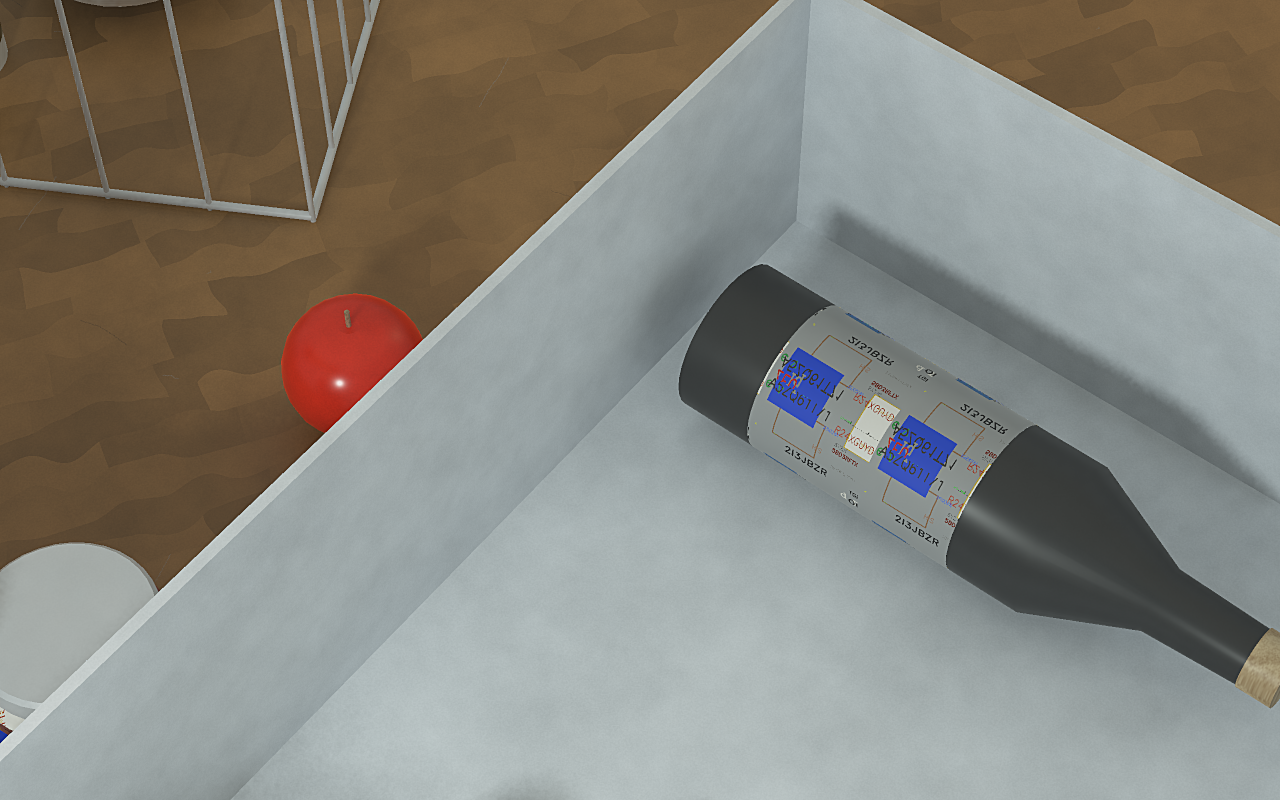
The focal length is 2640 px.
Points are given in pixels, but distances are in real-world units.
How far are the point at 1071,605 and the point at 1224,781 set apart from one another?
10.0cm

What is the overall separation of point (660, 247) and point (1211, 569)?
11.50 inches

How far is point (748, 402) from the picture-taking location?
3.939 feet

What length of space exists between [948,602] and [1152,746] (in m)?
0.112

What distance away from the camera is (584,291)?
1170 millimetres

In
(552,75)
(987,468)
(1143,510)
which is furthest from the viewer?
(552,75)

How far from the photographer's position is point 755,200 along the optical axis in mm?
1276

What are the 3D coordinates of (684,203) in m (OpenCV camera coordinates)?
(0.020, -0.090, 1.209)

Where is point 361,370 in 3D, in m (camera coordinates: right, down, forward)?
(-0.128, -0.014, 1.211)

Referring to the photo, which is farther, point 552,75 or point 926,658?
point 552,75

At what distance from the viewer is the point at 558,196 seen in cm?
134.8

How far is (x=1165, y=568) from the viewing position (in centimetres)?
114.6

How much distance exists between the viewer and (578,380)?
3.986 ft

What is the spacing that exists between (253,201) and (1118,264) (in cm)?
44.3

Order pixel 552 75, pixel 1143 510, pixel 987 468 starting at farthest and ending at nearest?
pixel 552 75
pixel 1143 510
pixel 987 468

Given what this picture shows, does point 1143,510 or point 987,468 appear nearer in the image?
point 987,468

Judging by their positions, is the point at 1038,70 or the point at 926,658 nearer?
the point at 926,658

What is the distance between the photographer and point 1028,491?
3.760ft

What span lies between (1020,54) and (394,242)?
35.0 centimetres

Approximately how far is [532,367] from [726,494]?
126mm

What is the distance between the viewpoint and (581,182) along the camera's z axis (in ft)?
4.439

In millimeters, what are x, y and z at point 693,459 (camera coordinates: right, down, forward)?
(25, 28, 1247)

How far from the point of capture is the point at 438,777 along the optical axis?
114.9 centimetres
